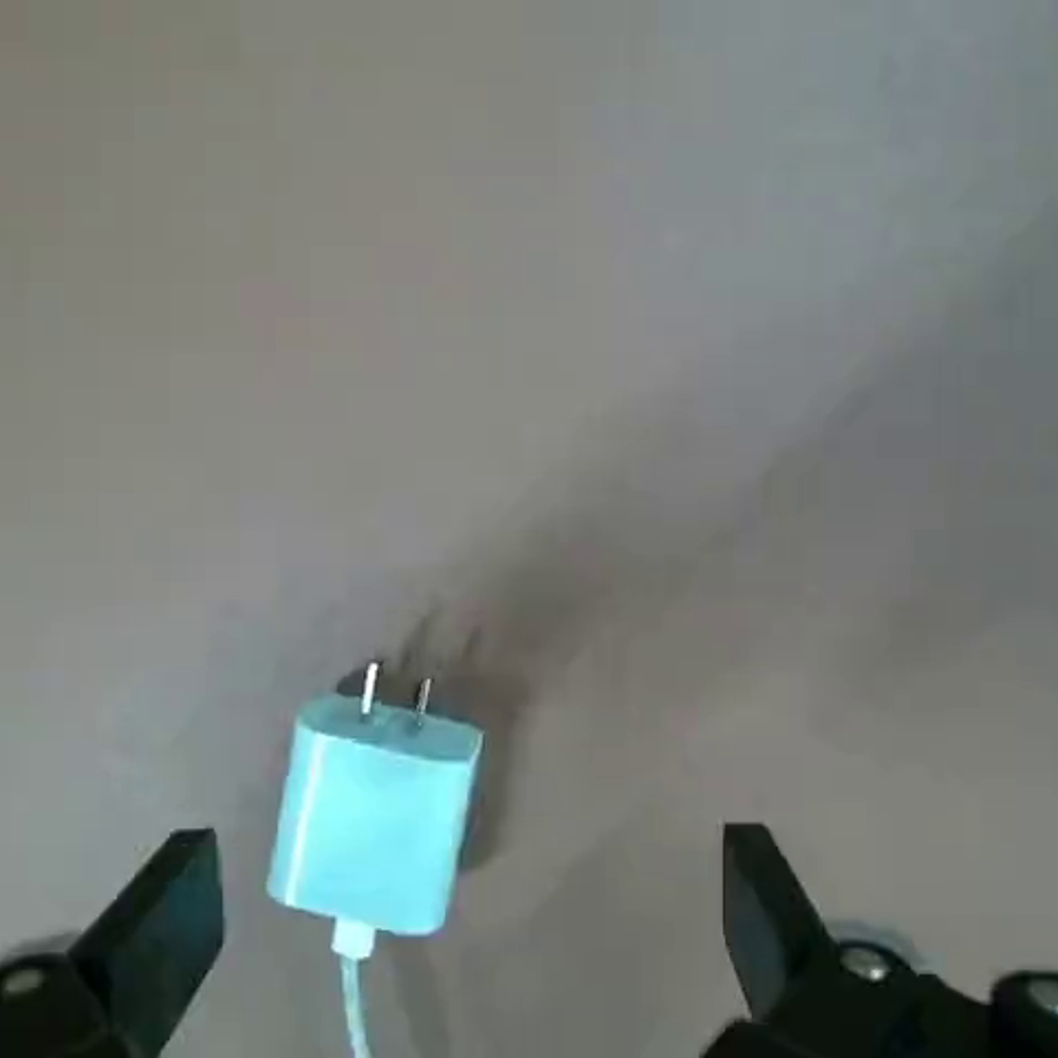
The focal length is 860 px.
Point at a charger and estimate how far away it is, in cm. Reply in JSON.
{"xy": [378, 787], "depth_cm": 18.9}
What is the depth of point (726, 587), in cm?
20.1
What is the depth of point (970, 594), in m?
0.195
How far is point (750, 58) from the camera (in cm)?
18.8
